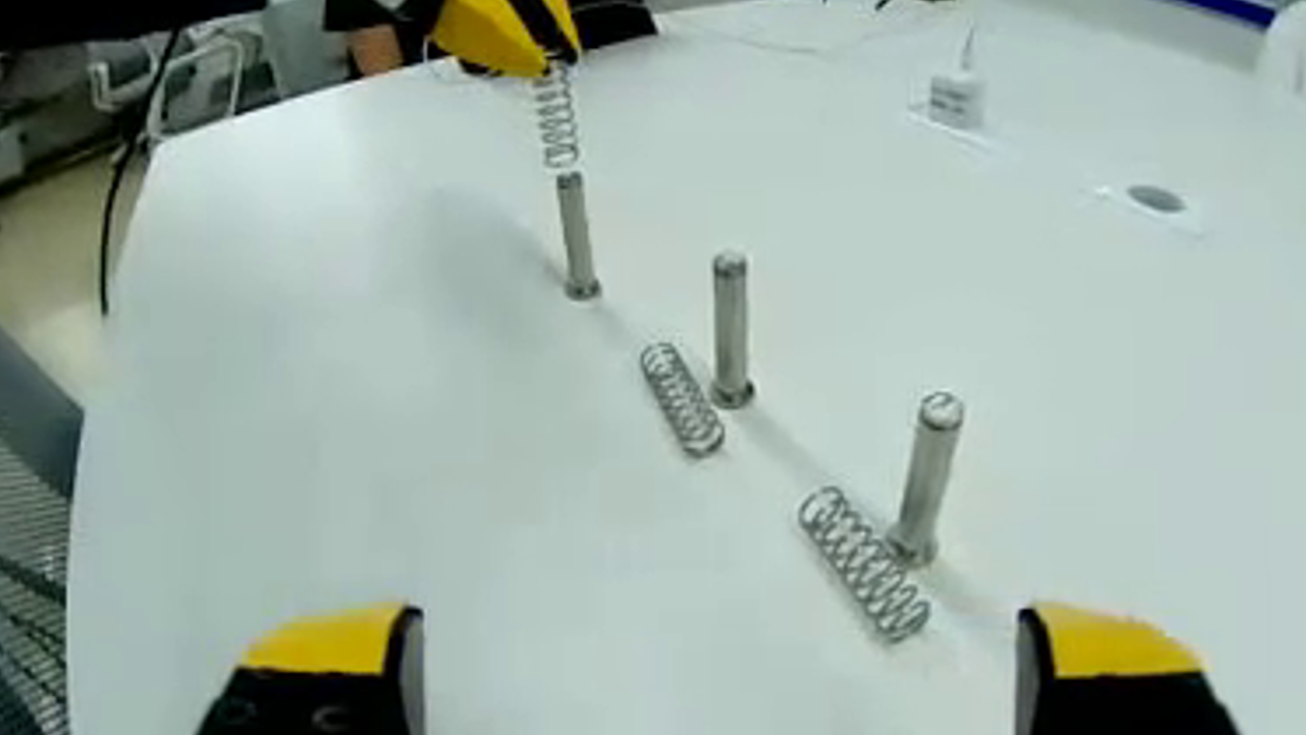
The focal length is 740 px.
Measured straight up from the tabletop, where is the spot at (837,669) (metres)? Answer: 0.000
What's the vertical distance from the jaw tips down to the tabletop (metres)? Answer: 0.063
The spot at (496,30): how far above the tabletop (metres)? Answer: 0.127
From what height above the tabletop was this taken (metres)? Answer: 0.179
